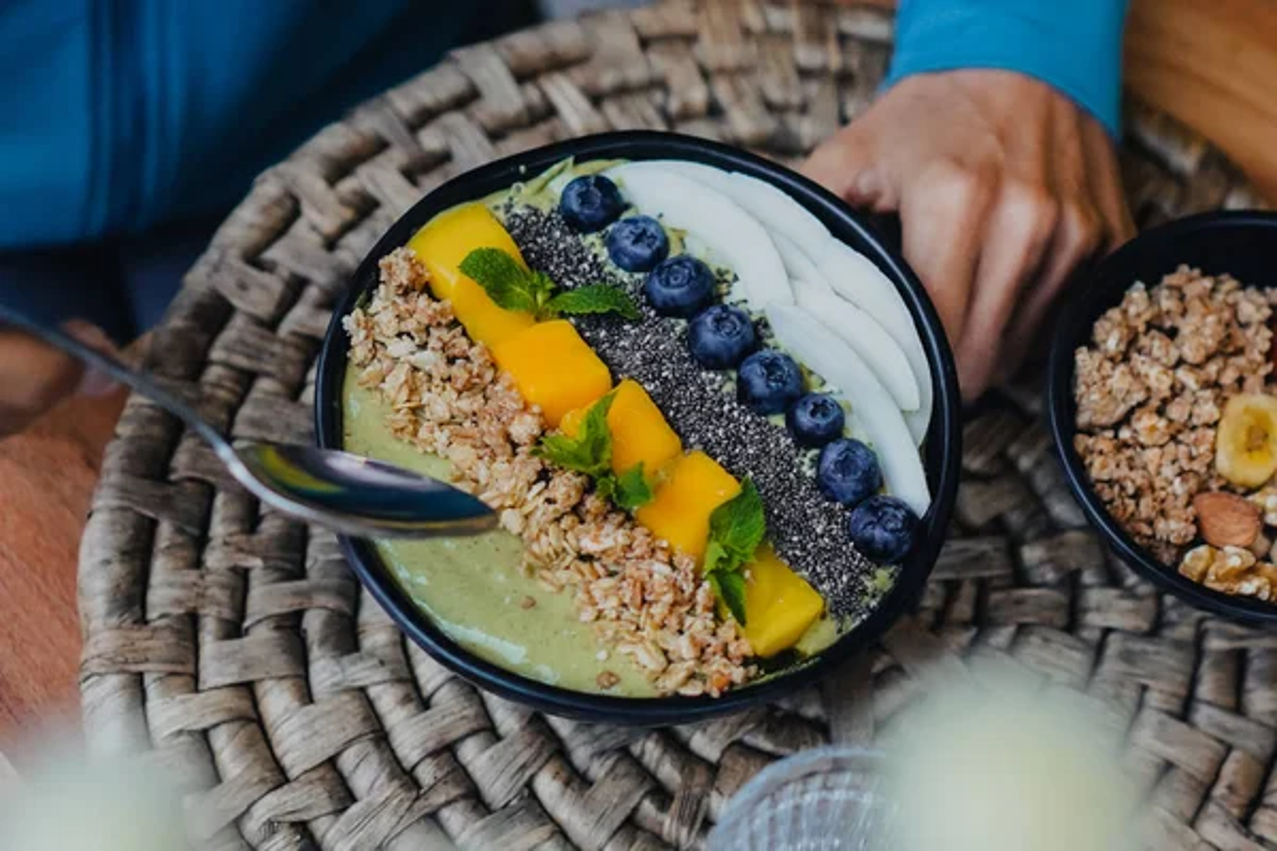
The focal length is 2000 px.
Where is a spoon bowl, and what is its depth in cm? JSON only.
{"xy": [356, 492], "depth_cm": 43.1}
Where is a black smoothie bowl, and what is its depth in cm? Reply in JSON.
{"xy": [839, 228], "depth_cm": 49.3}
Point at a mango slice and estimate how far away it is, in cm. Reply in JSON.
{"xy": [456, 284], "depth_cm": 47.1}
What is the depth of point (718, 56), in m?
0.569
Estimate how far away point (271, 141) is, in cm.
58.7
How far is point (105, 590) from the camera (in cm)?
48.1
